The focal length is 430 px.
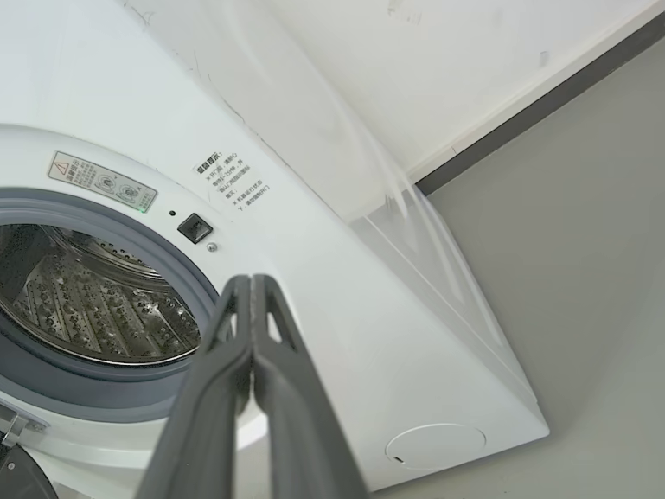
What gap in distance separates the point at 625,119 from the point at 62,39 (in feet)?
2.856

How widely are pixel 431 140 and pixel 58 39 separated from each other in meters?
0.816

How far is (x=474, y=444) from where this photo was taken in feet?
1.754

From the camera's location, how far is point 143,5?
0.243 metres

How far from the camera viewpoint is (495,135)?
3.127ft

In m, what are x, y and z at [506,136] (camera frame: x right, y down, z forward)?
(0.347, -0.231, 0.955)

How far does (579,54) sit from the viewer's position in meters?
0.865

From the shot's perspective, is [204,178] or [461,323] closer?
[204,178]

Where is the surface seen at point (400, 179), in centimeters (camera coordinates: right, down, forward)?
(11.7, -12.6, 80.3)

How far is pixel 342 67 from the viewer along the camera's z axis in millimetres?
846

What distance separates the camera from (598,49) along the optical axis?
0.858 m

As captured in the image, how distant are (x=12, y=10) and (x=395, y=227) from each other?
1.268 ft

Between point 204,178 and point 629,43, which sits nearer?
point 204,178

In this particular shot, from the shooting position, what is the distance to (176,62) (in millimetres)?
248

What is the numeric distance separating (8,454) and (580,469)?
0.684 m

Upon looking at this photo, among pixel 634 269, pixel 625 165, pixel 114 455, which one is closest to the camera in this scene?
pixel 114 455

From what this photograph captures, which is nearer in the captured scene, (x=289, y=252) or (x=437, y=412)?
(x=289, y=252)

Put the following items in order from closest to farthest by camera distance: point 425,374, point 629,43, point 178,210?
1. point 178,210
2. point 425,374
3. point 629,43

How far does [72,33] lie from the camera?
0.753ft

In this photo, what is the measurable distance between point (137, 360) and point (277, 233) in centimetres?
40.5

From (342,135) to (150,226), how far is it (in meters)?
0.302

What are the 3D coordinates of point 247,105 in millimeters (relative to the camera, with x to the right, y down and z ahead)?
(-61, -104, 302)

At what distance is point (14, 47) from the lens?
0.229 meters
